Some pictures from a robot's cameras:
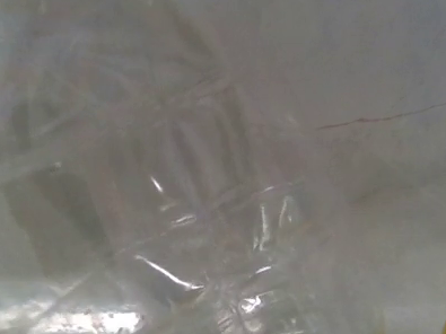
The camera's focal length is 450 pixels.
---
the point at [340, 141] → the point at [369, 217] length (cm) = 2.1
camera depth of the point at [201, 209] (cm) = 10.6
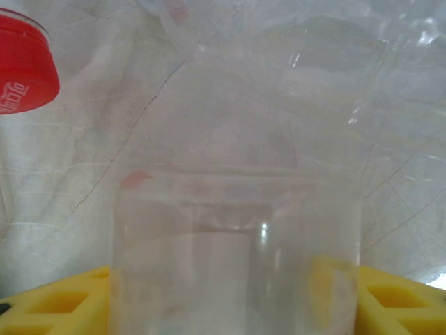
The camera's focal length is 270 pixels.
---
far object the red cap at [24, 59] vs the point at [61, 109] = point at [61, 109]
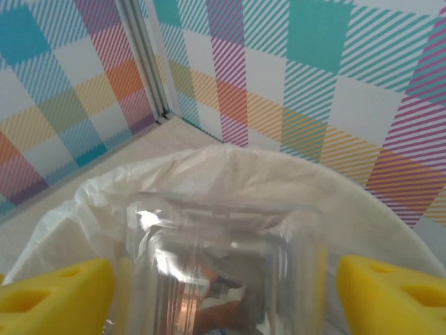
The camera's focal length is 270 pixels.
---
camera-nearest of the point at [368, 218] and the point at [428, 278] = point at [428, 278]
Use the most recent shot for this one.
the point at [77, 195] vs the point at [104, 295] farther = point at [77, 195]
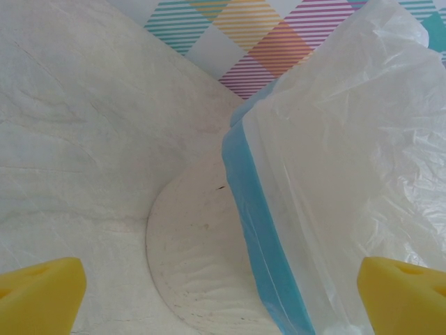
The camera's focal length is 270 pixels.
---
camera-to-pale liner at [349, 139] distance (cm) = 12.2
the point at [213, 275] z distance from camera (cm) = 23.4
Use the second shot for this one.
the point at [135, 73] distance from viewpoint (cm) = 10.6
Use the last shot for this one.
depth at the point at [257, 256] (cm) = 16.4
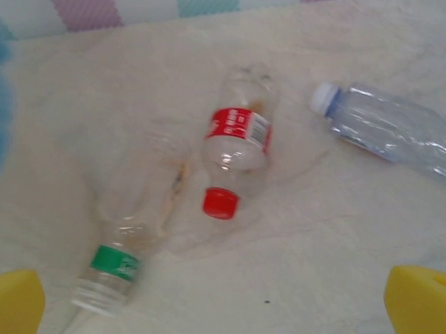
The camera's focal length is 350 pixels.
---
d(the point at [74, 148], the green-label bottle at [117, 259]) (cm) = 17.3
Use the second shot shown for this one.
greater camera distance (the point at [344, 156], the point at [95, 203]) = point at [95, 203]
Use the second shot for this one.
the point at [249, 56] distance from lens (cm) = 9.6
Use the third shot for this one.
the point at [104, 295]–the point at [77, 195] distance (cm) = 15.5
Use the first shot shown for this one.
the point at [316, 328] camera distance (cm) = 11.7
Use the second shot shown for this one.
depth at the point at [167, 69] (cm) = 10.3
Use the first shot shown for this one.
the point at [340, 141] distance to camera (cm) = 10.5
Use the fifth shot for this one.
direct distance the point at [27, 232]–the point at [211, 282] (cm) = 15.8
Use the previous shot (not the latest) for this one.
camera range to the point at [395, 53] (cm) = 11.8
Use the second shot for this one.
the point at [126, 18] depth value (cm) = 10.6
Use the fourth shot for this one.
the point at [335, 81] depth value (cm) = 13.0
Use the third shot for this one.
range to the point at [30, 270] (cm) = 20.1
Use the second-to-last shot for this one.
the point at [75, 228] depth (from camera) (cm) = 27.9
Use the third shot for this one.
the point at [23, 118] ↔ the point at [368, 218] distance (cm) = 69.4
